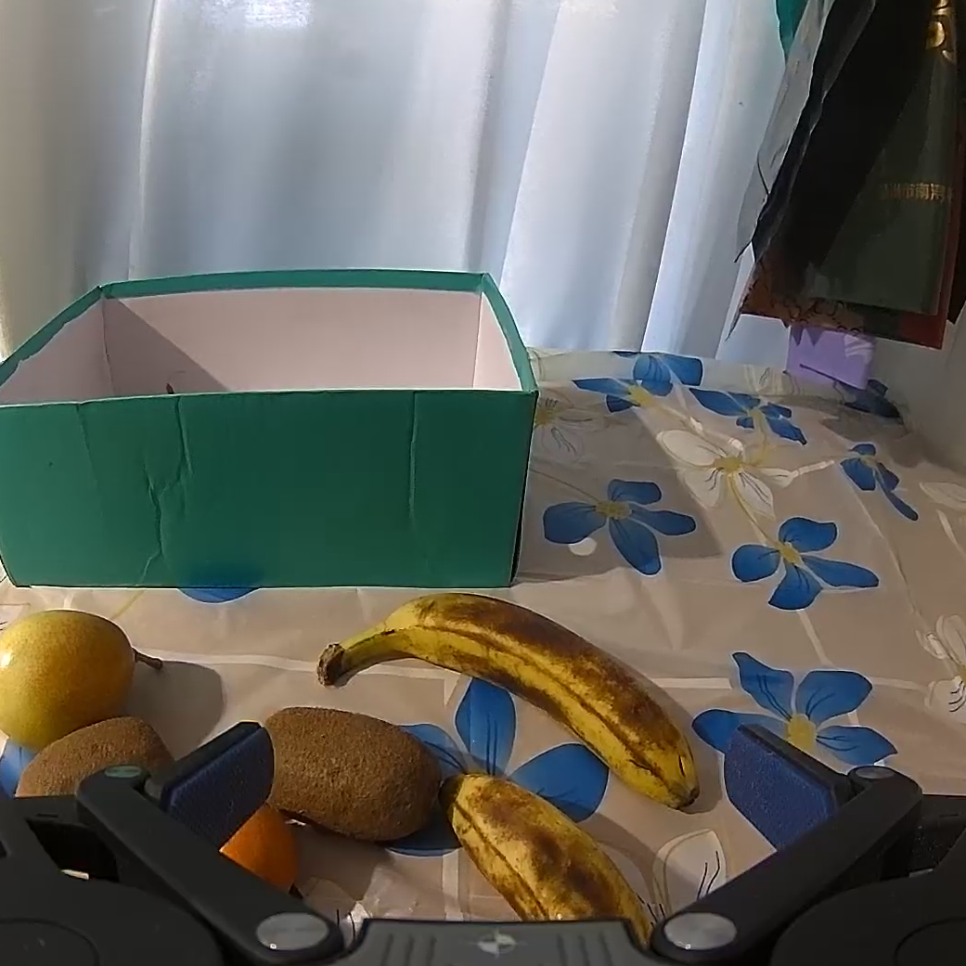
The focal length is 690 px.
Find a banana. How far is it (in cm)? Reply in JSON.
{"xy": [506, 644], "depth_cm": 29.0}
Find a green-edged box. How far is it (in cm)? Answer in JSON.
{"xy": [294, 426], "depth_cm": 28.7}
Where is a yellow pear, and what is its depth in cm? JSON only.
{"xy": [57, 674], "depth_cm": 22.2}
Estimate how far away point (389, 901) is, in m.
0.218
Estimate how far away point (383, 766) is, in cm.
22.7
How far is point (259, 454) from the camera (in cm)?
29.2
